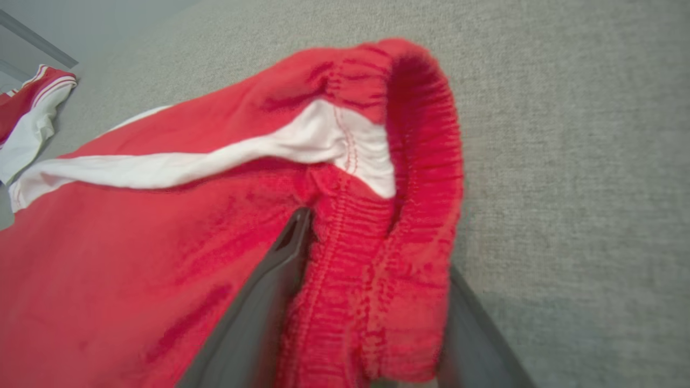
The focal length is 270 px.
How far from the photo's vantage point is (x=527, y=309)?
74 mm

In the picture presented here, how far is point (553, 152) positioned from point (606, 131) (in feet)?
0.056

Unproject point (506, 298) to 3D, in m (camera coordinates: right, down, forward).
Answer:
(0.048, 0.031, 0.077)

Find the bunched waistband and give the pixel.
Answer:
(409, 227)

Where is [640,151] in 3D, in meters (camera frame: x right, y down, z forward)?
(0.089, -0.012, 0.076)

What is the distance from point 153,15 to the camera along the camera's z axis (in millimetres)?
549

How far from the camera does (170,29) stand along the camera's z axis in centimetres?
24.1

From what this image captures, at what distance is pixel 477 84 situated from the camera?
0.334 ft

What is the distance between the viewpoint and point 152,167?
0.137 meters

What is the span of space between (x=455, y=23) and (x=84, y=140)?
292 millimetres

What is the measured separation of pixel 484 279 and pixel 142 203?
0.523 feet

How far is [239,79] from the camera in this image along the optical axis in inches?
6.22

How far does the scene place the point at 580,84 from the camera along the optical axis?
0.088 m

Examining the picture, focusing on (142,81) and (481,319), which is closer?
(481,319)

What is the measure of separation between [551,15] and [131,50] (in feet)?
1.156

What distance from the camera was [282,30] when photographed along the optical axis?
0.537 feet

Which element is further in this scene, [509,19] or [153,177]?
[153,177]

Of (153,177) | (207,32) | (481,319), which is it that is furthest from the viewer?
(207,32)
